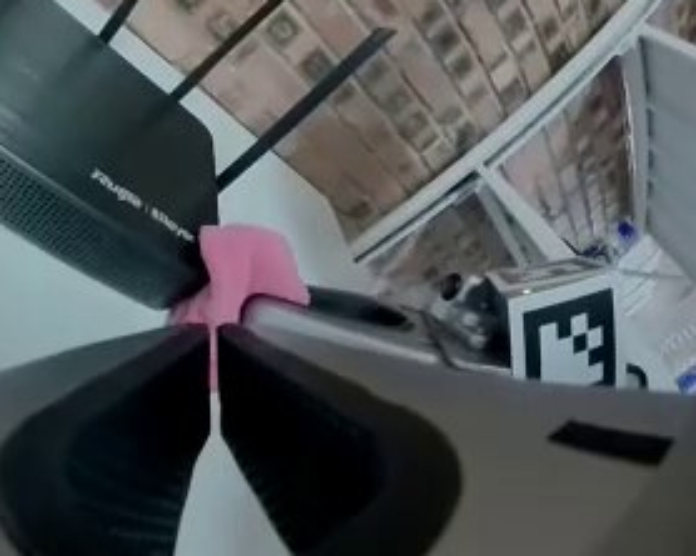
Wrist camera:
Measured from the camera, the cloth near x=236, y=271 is 20.2 centimeters away.
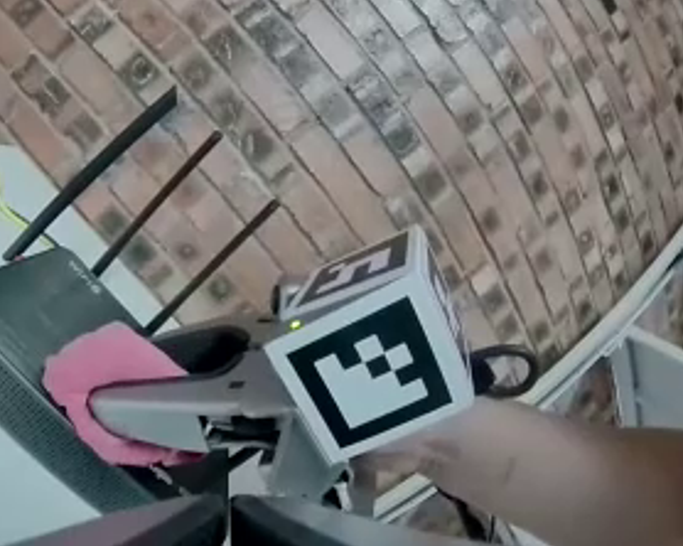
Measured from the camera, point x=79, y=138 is 44.7 centimeters away.
